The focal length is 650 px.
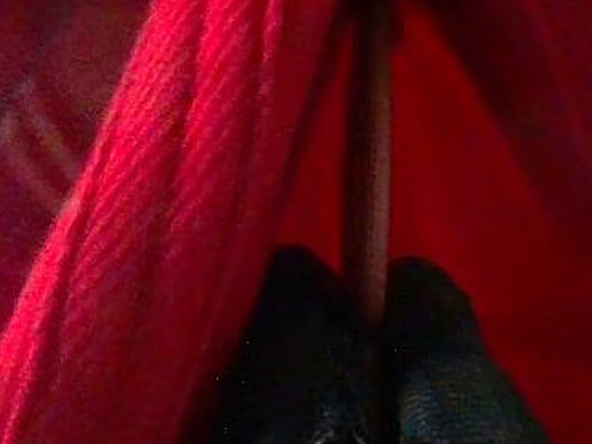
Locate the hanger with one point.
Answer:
(369, 80)

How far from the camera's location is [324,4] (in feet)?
0.205

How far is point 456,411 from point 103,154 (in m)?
0.041

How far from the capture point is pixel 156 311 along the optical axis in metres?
0.057

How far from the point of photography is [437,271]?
0.267ft

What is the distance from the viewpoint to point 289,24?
0.060 m

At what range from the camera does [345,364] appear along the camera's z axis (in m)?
0.064

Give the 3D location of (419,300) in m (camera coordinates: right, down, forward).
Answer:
(0.014, 0.009, 0.076)

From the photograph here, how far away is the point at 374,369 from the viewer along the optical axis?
69 millimetres

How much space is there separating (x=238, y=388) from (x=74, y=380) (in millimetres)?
15

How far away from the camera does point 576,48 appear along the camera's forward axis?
0.077 m

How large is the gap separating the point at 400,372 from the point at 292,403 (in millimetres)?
14

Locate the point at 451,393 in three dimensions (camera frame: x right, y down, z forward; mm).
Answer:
(15, 17, 63)

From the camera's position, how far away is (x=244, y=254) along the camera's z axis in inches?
2.39
